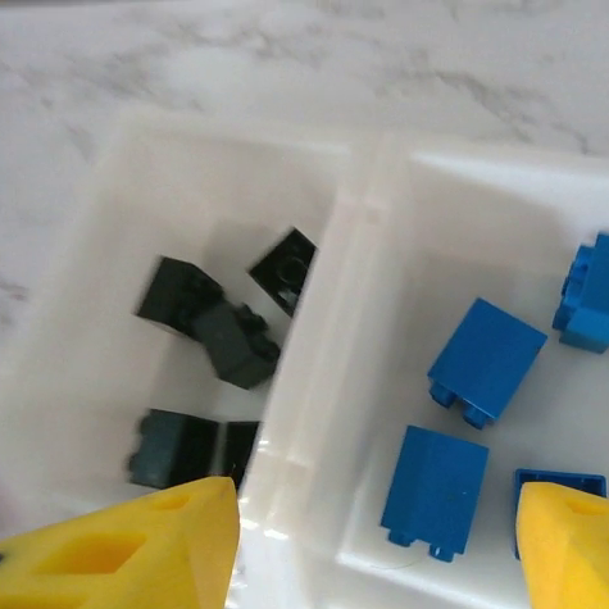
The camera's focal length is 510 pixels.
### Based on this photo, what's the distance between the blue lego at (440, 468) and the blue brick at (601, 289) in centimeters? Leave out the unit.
8.8

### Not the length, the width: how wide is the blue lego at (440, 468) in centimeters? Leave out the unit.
3.1

